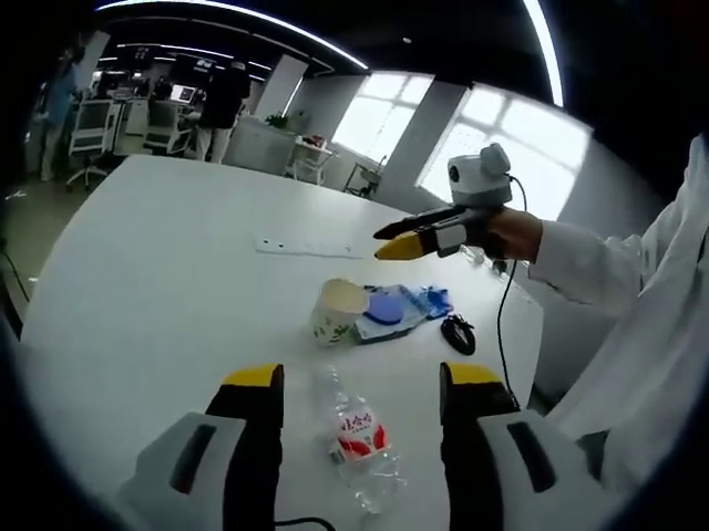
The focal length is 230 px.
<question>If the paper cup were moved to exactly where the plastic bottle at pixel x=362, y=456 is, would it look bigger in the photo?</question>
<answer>Yes</answer>
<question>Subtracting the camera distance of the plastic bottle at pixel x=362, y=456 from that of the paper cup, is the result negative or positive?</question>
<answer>Positive</answer>
